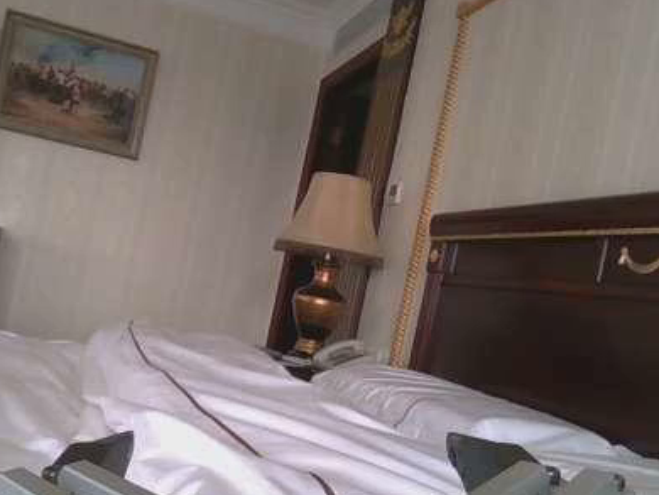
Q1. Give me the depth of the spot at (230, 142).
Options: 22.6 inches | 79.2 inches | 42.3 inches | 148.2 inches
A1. 148.2 inches

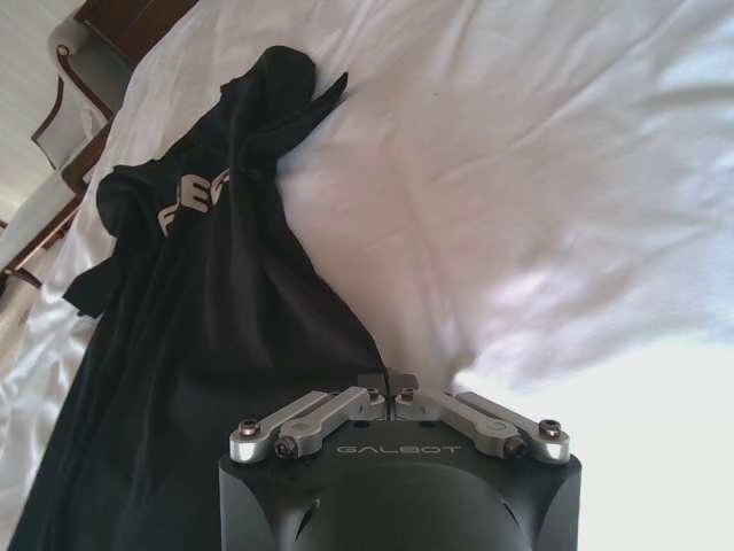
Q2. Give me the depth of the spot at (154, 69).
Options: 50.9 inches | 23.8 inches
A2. 50.9 inches

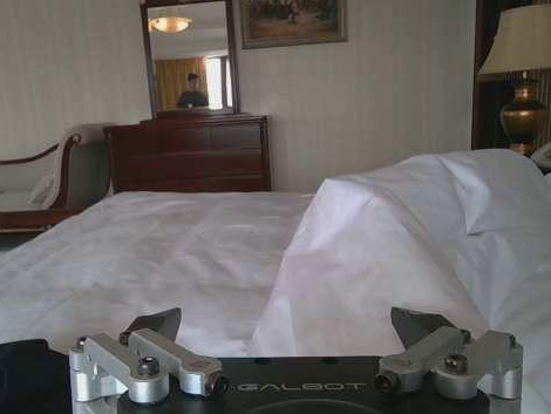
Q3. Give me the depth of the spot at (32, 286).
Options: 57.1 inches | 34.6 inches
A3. 34.6 inches

